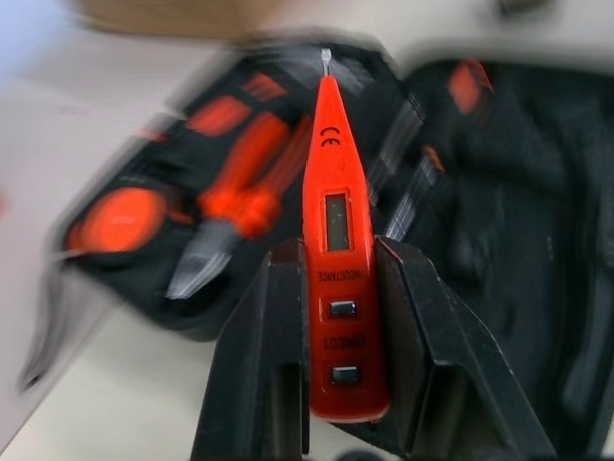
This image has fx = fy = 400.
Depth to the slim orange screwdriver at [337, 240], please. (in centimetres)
8.9 cm

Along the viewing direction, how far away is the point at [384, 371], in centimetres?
7.9 cm

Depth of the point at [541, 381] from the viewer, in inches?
6.1 in

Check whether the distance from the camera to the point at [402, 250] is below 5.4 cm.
no

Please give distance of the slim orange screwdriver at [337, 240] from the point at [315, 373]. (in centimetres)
2.9 cm

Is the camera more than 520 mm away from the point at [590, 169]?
no

